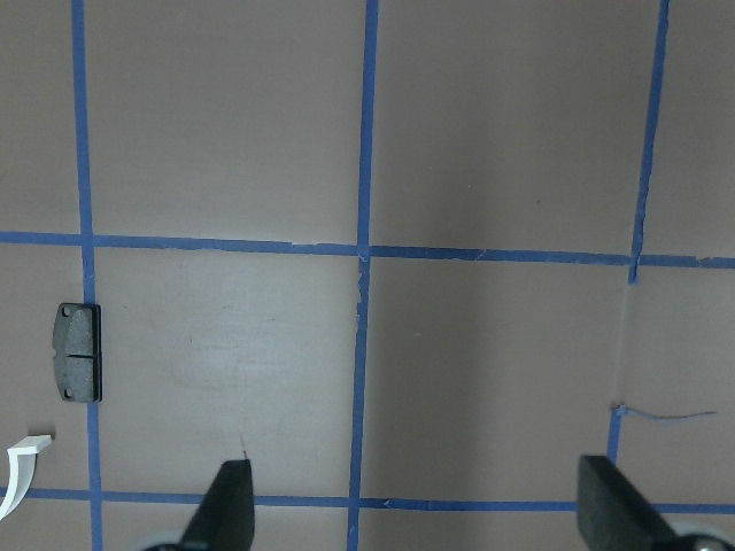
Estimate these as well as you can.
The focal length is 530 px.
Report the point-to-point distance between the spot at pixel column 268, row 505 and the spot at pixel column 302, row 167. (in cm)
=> 31.7 cm
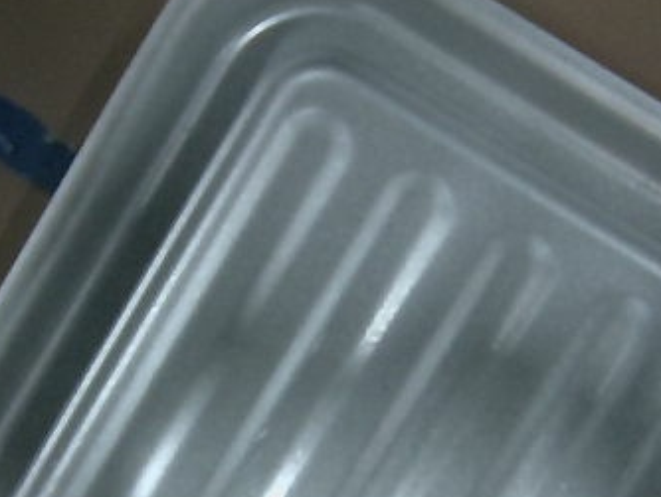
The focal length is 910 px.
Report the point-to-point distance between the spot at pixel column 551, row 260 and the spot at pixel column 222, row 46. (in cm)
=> 6.5 cm
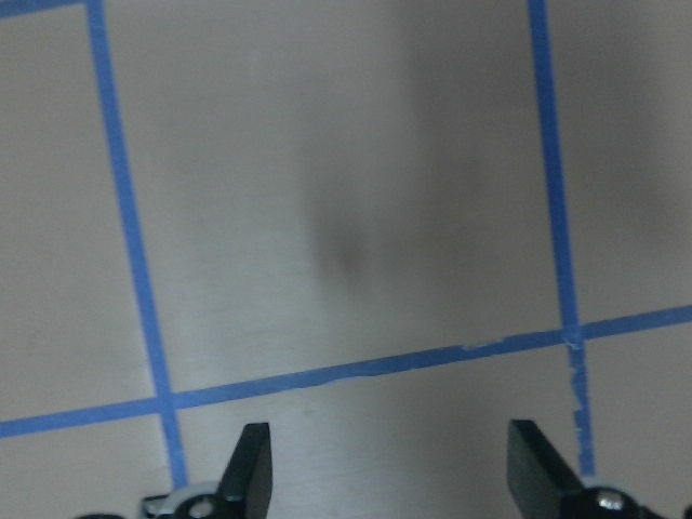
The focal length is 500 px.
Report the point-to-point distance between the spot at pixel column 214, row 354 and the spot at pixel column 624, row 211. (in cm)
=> 23.8 cm
